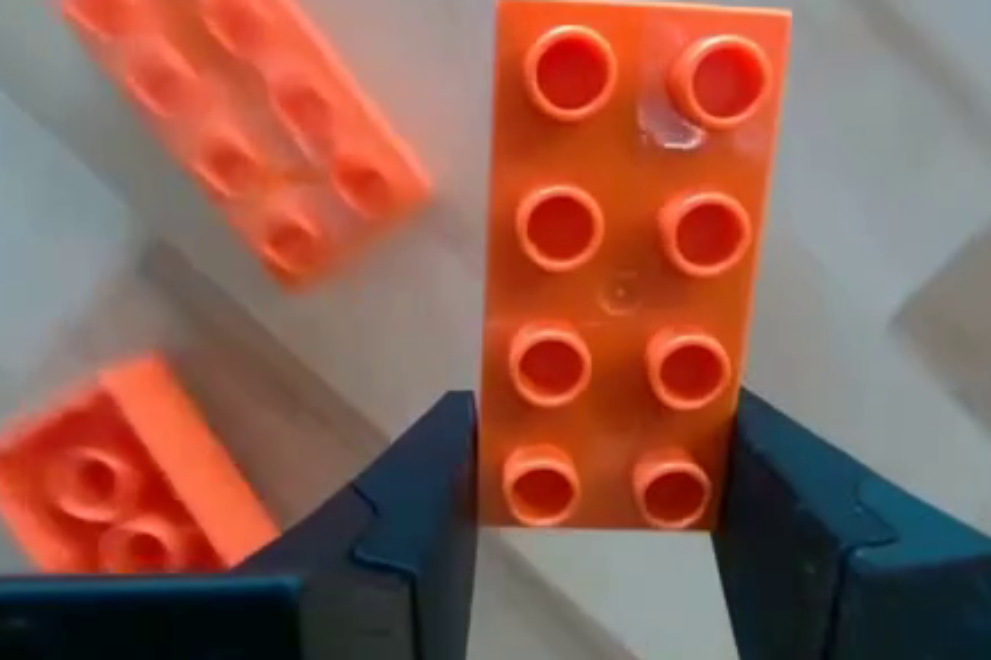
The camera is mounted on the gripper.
At full length, the orange block @ x=640, y=83 measures close to 6.1 centimeters.
The physical width of the orange block @ x=640, y=83 comes out to 3.1 centimeters.
Of the orange block @ x=640, y=83 and the orange-yellow block @ x=183, y=12, the one farther from the camera is the orange-yellow block.
